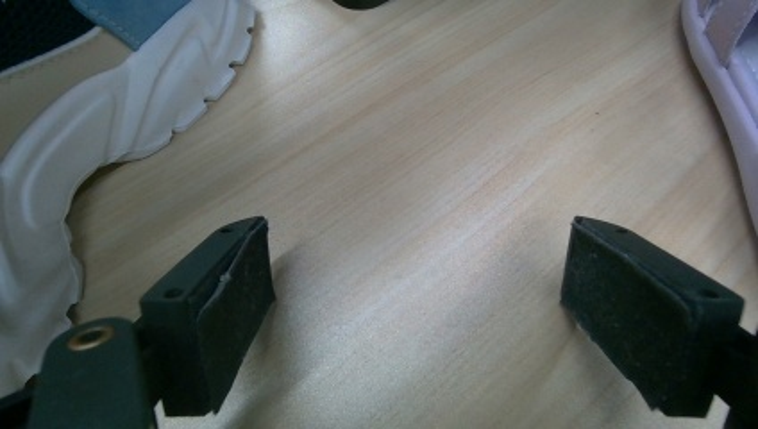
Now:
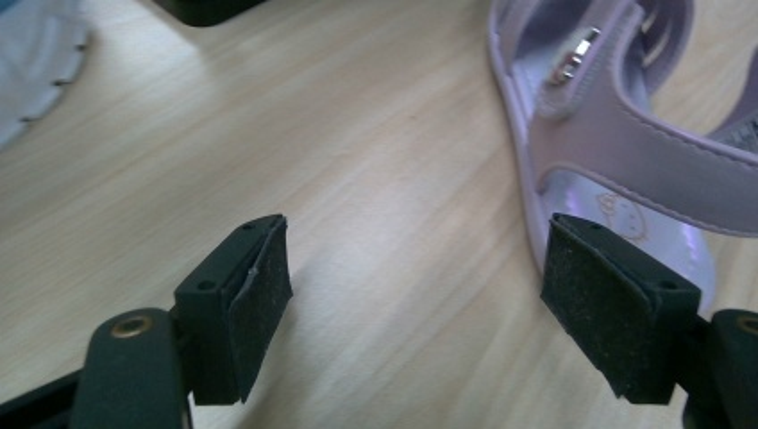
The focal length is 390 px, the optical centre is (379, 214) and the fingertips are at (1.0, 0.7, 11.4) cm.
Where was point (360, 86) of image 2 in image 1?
[533, 76]
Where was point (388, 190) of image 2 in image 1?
[580, 194]
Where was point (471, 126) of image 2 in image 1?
[667, 125]
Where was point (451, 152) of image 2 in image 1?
[647, 155]
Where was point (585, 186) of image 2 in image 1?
out of view
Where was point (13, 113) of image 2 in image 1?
[200, 95]
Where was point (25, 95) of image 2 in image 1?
[210, 77]
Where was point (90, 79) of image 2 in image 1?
[258, 61]
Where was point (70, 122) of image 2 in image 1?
[243, 105]
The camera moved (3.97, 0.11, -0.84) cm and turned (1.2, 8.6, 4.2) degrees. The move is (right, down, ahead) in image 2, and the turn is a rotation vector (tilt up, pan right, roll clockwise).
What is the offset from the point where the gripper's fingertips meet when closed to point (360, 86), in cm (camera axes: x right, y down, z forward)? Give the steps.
Same point in image 1: (533, 76)
Lens distortion: small
Without the rotation = (533, 76) rotated by (-1.2, -8.6, -4.2) degrees = (458, 83)
Parallax in x = 458 − 360 = 98 px
Pixels from centre = 458 − 379 = 79 px
Depth = (focal length × move right − pixels from centre × move ahead) ÷ parallax = (390 × 3.97 − 79 × (-0.84)) ÷ 98 = (1548.3 − (-66.36)) ÷ 98 = 1614.66 ÷ 98 = 16.5 cm
Right of the camera = (x − centre x) × depth ÷ focal length = (360 − 379) × 16.5 ÷ 390 = -0.8 cm
Down from the camera = (y − centre y) × depth ÷ focal length = (86 − 214) × 16.5 ÷ 390 = -5.4 cm
From the fingertips = (right, down, depth) − fingertips = (-0.8, -5.4, 16.5) − (1.0, 0.7, 11.4) = (-1.8, -6.1, 5.1) cm
Would closing now pinch that exact spot? no
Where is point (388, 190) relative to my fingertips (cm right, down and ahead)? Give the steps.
Same point in image 1: (580, 194)
Lens distortion: small
Without the rotation = (580, 194) rotated by (-1.2, -8.6, -4.2) degrees = (509, 191)
Parallax in x = 509 − 388 = 121 px
Pixels from centre = 509 − 379 = 130 px
Depth = (focal length × move right − pixels from centre × move ahead) ÷ parallax = (390 × 3.97 − 130 × (-0.84)) ÷ 121 = (1548.3 − (-109.2)) ÷ 121 = 1657.5 ÷ 121 = 13.7 cm
Right of the camera = (x − centre x) × depth ÷ focal length = (388 − 379) × 13.7 ÷ 390 = 0.3 cm
Down from the camera = (y − centre y) × depth ÷ focal length = (190 − 214) × 13.7 ÷ 390 = -0.8 cm
From the fingertips = (right, down, depth) − fingertips = (0.3, -0.8, 13.7) − (1.0, 0.7, 11.4) = (-0.7, -1.5, 2.3) cm
Would closing now pinch that exact spot? no
